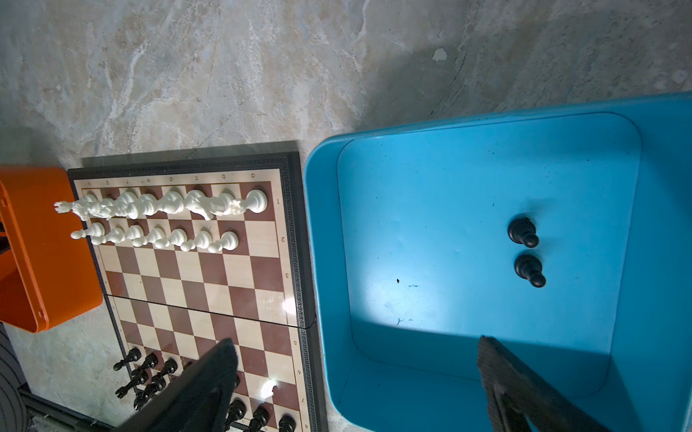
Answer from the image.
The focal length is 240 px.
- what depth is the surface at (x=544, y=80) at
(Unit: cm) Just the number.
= 14.4
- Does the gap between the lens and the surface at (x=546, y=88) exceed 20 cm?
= nope
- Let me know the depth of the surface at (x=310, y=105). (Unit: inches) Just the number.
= 7.5
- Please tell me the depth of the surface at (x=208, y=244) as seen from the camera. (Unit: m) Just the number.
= 0.228
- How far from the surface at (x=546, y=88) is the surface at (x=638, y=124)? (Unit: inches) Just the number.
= 1.9
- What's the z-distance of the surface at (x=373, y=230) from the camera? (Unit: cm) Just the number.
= 19.4
